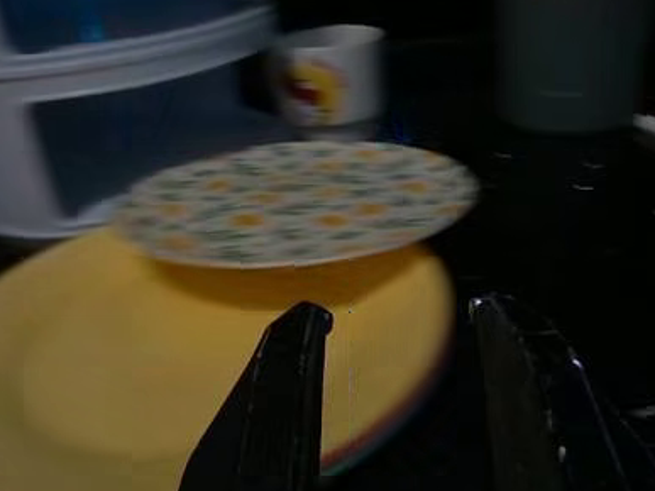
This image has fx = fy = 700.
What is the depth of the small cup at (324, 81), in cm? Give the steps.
Physical size: about 7.8 cm
Edge pixels: (273, 81), (379, 81)
Size in the image = 379 - 273 = 106 px
Depth = focal length * physical size / size in the image = 700 * 7.8 / 106 = 51.5 cm
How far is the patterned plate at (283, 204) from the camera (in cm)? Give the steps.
Physical size: about 18.6 cm
Edge pixels: (117, 216), (476, 192)
Size in the image = sqrt((476 - 117)^2 + (216 - 192)^2) = 360 px
Depth = focal length * physical size / size in the image = 700 * 18.6 / 360 = 36.2 cm
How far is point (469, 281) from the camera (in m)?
0.340
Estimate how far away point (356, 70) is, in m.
0.496
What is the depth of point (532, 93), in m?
0.508
